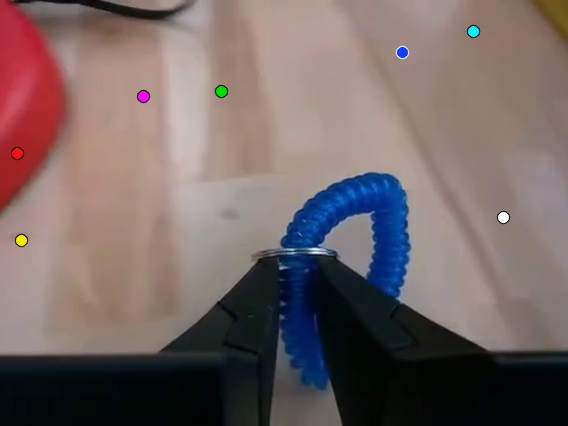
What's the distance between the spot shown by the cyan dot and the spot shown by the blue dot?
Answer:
4.0 centimeters
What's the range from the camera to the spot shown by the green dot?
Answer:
16.9 centimeters
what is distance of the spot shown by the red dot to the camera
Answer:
13.8 centimeters
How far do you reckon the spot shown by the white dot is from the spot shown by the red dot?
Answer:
17.9 centimeters
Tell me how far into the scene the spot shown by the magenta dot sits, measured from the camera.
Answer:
16.8 centimeters
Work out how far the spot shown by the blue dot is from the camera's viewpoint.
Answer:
18.2 centimeters
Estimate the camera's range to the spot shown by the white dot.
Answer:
13.9 centimeters
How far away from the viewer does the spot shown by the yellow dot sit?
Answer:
13.3 centimeters
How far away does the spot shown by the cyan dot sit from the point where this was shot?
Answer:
18.9 centimeters
